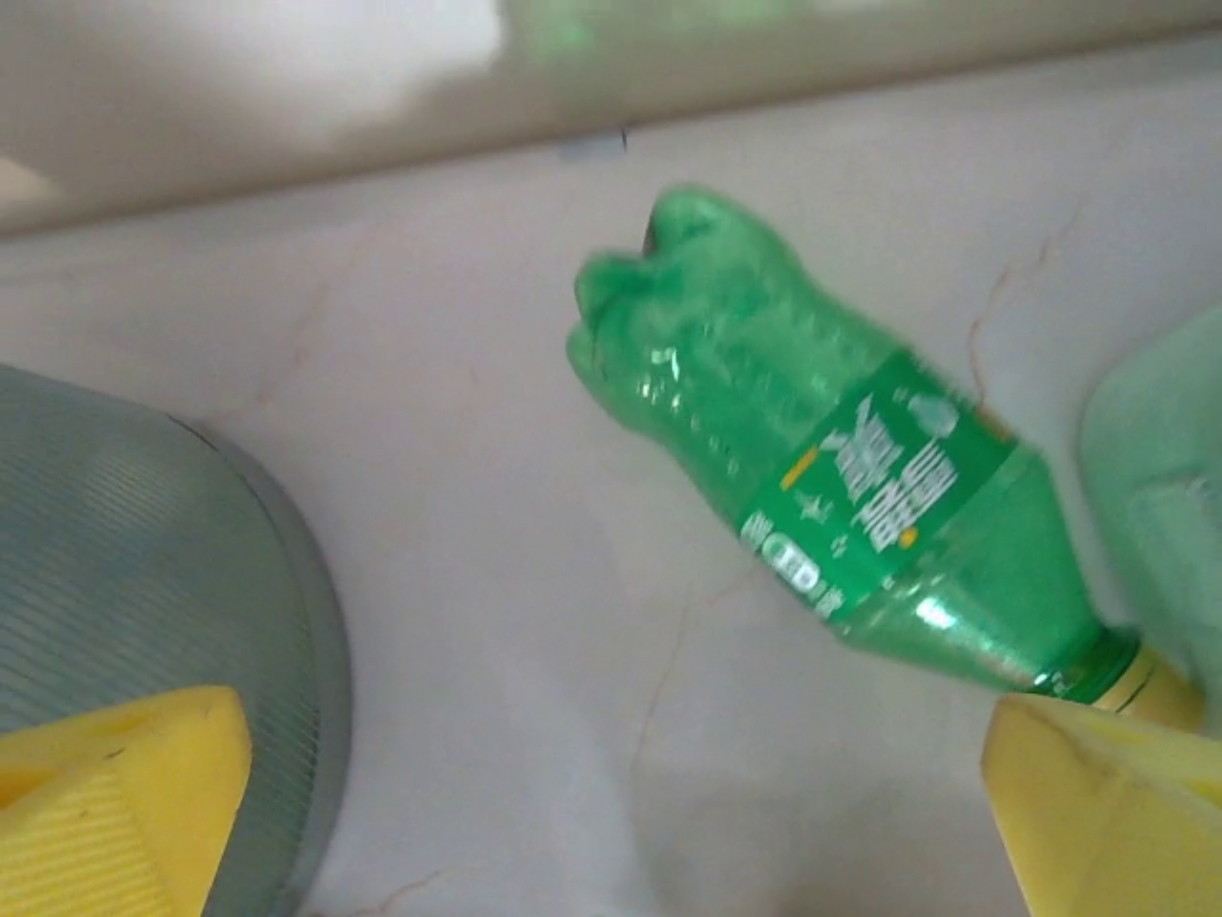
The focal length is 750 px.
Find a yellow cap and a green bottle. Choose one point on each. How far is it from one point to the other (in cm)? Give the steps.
Yellow cap: at (1152, 692), depth ≈ 14.8 cm
Green bottle: at (905, 516), depth ≈ 14.8 cm
Offset in the image plane ≈ 6.1 cm
Depth offset = 14.8 - 14.8 = 0.0 cm
Straight-line distance = √(offset in the image plane² + depth offset²) = √(6.1² + 0.0²) = 6.1 cm
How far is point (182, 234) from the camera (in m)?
0.29
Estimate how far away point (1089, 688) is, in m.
0.15
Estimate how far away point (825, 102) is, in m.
0.23
